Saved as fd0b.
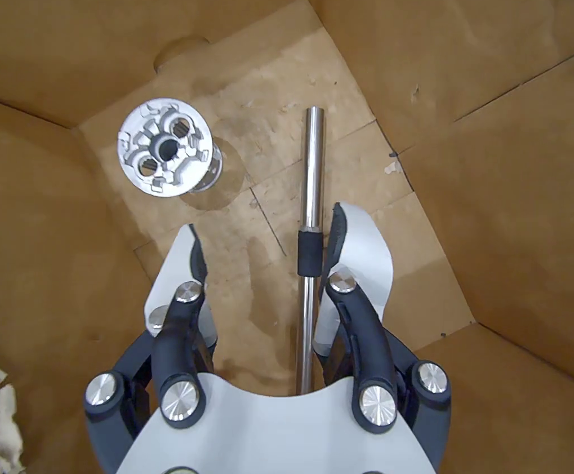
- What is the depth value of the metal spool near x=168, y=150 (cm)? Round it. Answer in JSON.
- {"value_cm": 16}
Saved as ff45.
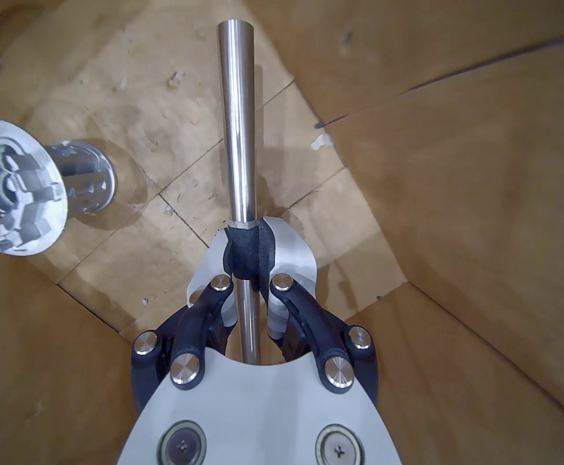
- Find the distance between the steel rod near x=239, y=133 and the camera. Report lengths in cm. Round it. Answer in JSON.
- {"value_cm": 10}
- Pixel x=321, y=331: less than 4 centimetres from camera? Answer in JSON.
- {"value": false}
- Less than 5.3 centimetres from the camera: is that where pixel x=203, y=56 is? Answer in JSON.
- {"value": false}
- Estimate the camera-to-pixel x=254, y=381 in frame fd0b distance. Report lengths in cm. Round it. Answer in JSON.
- {"value_cm": 22}
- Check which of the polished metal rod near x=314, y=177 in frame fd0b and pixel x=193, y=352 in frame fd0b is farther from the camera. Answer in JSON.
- {"value": "polished metal rod near x=314, y=177 in frame fd0b"}
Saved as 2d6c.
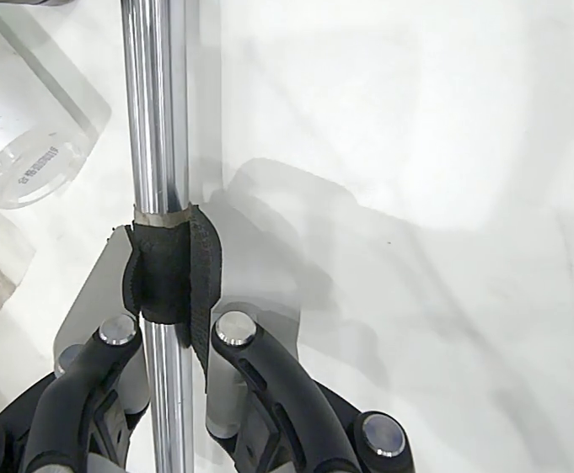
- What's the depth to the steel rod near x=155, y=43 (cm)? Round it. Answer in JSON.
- {"value_cm": 9}
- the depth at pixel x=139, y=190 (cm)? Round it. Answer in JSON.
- {"value_cm": 11}
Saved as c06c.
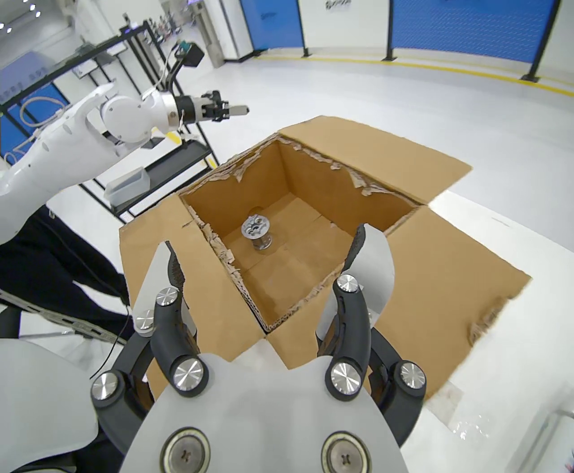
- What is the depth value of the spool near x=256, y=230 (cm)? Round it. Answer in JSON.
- {"value_cm": 42}
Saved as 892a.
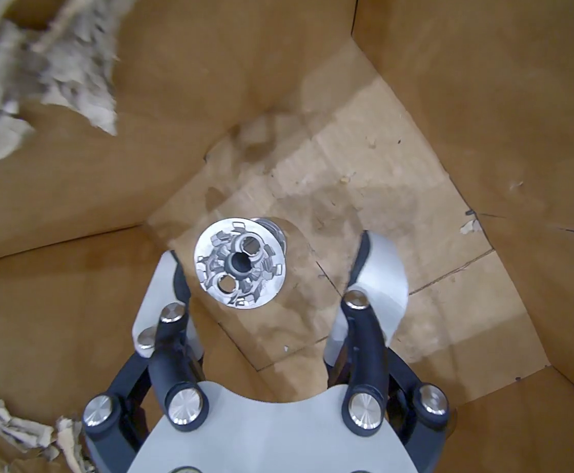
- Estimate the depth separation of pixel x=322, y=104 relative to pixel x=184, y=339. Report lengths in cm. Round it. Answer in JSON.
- {"value_cm": 10}
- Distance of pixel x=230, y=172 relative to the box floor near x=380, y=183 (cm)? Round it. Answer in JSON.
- {"value_cm": 11}
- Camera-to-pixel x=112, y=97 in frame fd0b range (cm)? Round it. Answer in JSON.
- {"value_cm": 20}
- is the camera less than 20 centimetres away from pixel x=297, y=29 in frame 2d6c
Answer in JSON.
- {"value": true}
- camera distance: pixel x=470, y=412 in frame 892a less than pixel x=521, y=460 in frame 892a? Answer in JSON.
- {"value": false}
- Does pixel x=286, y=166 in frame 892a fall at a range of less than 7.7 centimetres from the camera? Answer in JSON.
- {"value": false}
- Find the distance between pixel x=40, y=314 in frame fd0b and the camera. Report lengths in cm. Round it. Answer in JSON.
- {"value_cm": 13}
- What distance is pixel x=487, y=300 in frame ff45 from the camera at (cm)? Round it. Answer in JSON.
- {"value_cm": 9}
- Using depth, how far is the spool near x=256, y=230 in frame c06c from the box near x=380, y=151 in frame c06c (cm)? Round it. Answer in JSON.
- {"value_cm": 25}
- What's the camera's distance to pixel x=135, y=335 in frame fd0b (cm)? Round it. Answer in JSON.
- {"value_cm": 18}
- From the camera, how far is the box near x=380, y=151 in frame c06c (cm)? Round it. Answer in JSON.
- {"value_cm": 32}
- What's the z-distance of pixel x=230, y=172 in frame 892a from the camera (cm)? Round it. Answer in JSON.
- {"value_cm": 19}
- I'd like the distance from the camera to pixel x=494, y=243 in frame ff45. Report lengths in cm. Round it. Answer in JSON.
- {"value_cm": 7}
